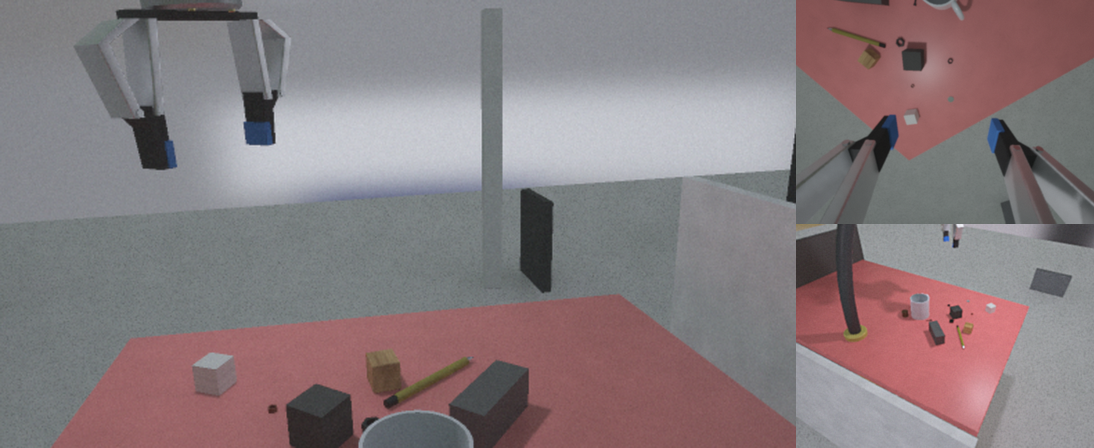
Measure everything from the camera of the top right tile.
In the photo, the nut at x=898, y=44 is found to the left of the gripper.
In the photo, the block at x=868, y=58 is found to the left of the gripper.
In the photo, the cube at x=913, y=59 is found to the left of the gripper.
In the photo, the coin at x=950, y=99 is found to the right of the gripper.
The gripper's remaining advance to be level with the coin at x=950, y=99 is 30.0 centimetres.
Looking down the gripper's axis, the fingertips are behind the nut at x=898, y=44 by 29.8 centimetres.
